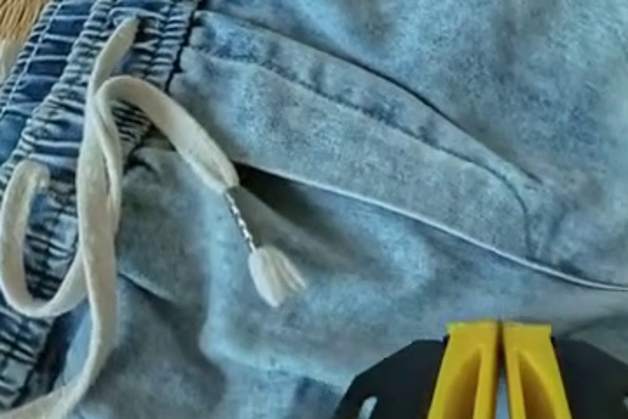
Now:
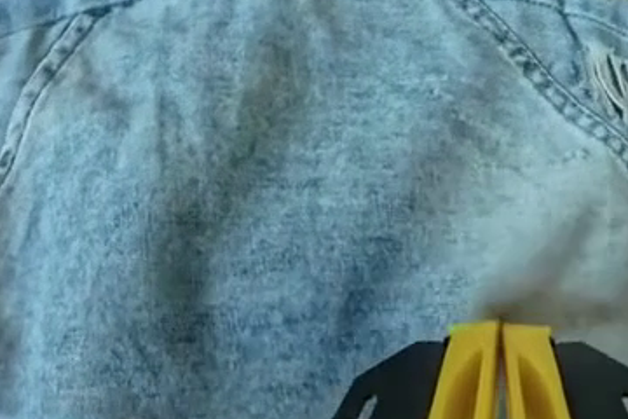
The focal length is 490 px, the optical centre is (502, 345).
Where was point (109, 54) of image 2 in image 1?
out of view
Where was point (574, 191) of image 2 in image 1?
out of view
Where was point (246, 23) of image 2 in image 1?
out of view
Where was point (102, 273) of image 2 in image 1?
[469, 37]
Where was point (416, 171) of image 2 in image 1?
[614, 67]
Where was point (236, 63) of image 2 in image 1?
out of view
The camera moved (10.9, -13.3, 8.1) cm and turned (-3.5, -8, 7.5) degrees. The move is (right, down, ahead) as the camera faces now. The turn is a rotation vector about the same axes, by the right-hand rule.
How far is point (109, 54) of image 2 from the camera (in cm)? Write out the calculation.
Match in image 1: out of view, so can't triangulate
Estimated depth ≈ 11.8 cm
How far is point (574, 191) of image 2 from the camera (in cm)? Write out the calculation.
Match in image 1: out of view, so can't triangulate
Estimated depth ≈ 18.3 cm
